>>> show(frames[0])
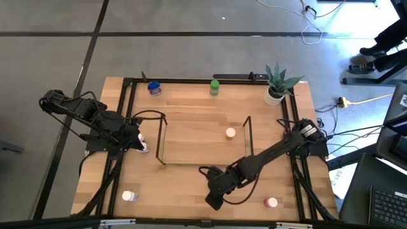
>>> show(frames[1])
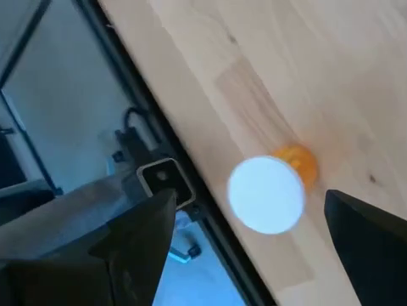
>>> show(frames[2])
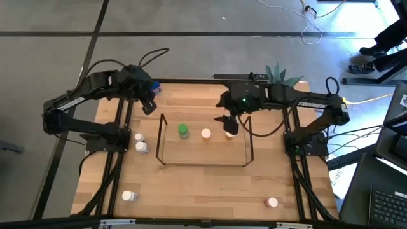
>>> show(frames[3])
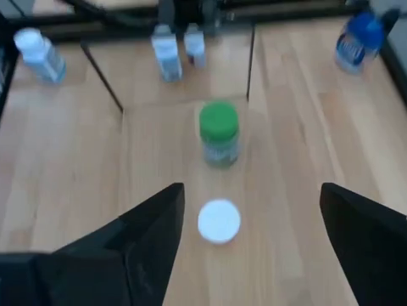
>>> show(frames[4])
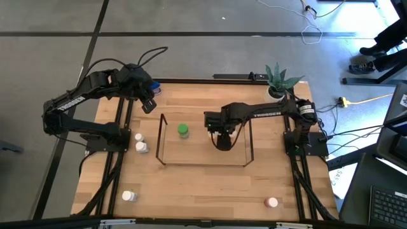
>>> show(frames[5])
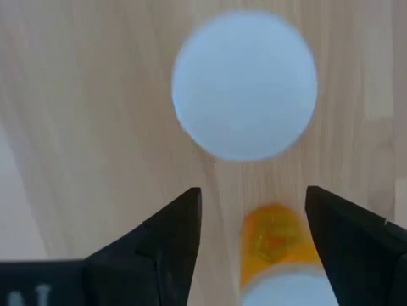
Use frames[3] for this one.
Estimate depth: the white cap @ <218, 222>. 29.5 cm
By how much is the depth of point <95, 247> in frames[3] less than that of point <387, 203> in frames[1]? 11.5 cm
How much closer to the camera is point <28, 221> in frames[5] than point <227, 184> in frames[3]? 14.5 cm
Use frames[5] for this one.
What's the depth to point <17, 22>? 20.0 cm
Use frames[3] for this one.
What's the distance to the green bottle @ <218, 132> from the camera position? 31.0 cm
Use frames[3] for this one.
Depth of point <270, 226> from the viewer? 39.2 cm
